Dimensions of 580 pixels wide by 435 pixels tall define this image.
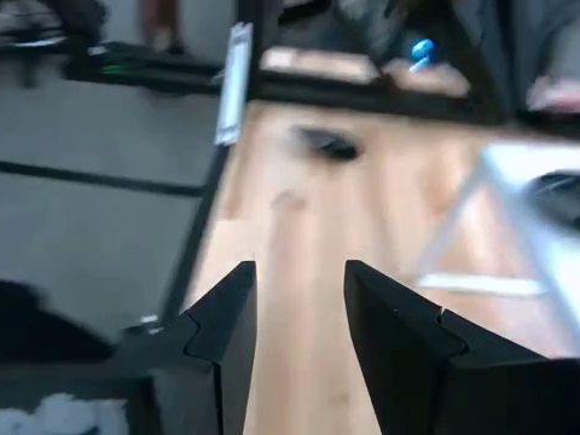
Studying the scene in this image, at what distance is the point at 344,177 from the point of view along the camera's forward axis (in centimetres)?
47.3

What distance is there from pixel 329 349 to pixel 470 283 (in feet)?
0.527

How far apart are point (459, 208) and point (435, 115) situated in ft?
0.997

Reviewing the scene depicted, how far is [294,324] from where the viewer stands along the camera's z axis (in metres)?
0.330

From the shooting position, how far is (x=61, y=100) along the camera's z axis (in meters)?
1.907

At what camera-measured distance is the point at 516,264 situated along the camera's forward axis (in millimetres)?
406

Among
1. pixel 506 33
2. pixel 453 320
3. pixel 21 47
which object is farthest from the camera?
pixel 21 47

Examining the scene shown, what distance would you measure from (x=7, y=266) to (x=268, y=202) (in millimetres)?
1209

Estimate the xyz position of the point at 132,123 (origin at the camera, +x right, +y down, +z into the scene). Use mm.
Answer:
(-753, -447, 1848)

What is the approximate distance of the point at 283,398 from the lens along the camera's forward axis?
28.6 centimetres

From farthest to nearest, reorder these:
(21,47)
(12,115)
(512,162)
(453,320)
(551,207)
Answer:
1. (21,47)
2. (12,115)
3. (512,162)
4. (551,207)
5. (453,320)

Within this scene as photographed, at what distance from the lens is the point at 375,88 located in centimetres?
59.4

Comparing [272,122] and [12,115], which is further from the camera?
[12,115]

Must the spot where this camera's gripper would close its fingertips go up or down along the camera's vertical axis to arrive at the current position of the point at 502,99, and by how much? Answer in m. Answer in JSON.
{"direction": "up", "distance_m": 0.068}

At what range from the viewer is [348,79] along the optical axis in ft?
1.998

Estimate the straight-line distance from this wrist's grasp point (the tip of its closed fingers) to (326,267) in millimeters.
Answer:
269

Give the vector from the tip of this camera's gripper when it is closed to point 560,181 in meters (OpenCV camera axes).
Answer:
(0.151, -0.038, 0.124)

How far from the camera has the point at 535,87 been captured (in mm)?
169

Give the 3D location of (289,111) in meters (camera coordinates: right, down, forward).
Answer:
(-0.001, -0.149, 0.558)

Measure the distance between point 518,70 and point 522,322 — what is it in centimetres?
27.2

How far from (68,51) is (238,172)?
34.2 centimetres

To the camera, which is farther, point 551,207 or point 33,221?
point 33,221

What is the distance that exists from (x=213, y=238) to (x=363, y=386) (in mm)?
188

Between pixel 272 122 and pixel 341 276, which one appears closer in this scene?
pixel 341 276

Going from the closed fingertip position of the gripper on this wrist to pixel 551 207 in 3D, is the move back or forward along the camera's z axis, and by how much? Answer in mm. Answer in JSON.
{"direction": "forward", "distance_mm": 118}

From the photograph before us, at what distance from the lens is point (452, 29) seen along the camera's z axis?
0.176 metres

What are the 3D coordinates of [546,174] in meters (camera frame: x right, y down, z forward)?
(0.153, -0.026, 0.240)
